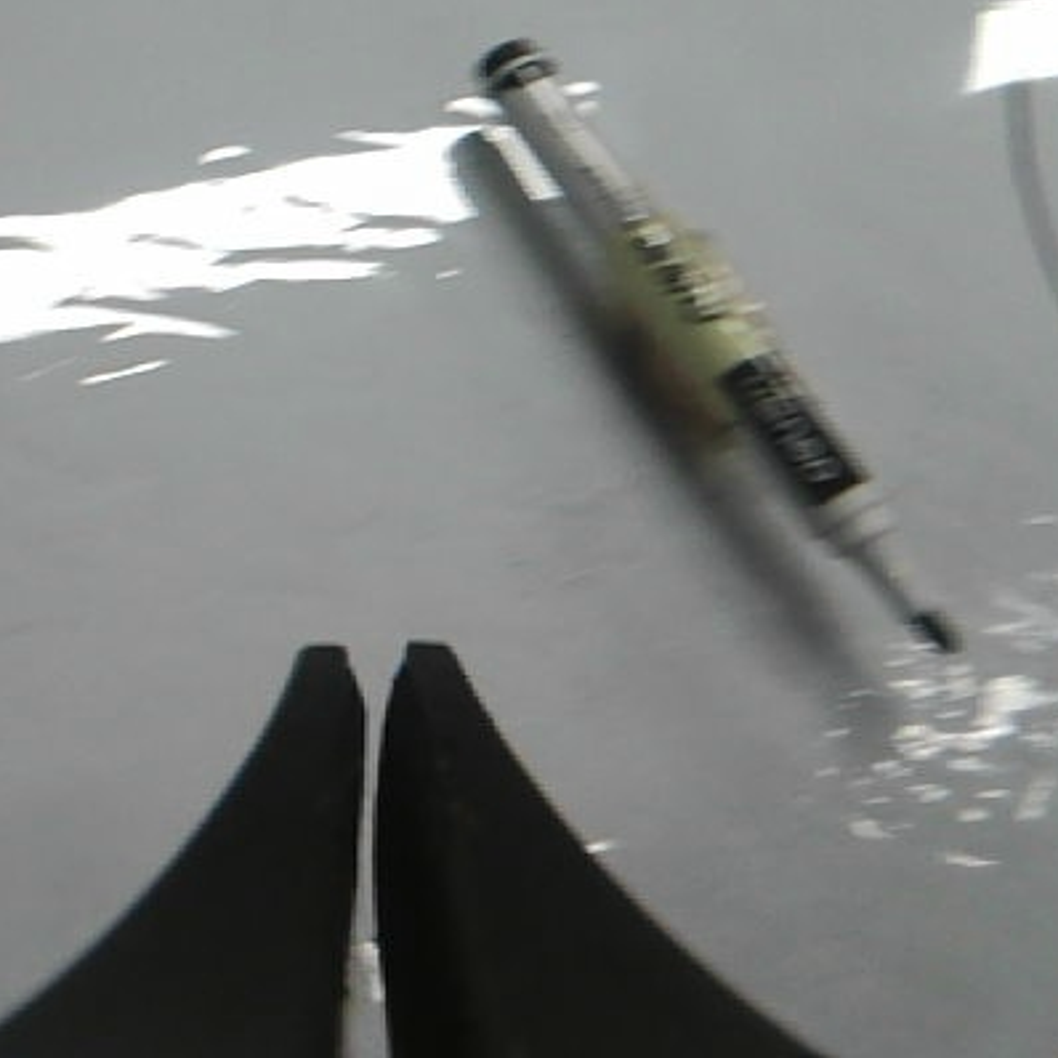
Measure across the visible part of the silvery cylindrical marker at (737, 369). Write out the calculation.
Real size ≈ 14.0 cm
Edges: (498, 49), (949, 651)
Apparent size = √((949 − 498)² + (651 − 49)²) = 752 px
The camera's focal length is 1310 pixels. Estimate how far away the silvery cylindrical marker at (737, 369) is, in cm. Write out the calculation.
Depth = focal length × real size / apparent size = 1310 × 14.0 / 752 = 24.4 cm
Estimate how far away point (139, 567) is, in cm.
21.2
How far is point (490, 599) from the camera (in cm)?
22.2
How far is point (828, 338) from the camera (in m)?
0.257
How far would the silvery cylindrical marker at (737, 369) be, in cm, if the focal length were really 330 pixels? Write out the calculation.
Depth = focal length × real size / apparent size = 330 × 14.0 / 752 = 6.1 cm
